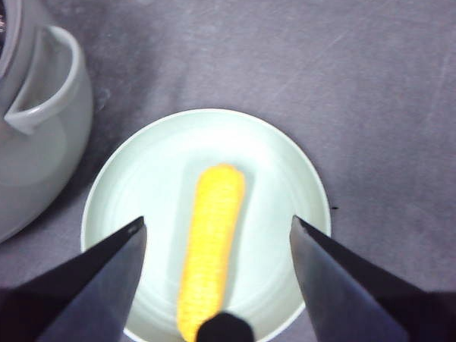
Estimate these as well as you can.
Q: Along the camera axes (x right, y down, z forward), how far is the corn from the camera in each direction? Give signed values in m.
A: [0.001, 0.022, 0.272]
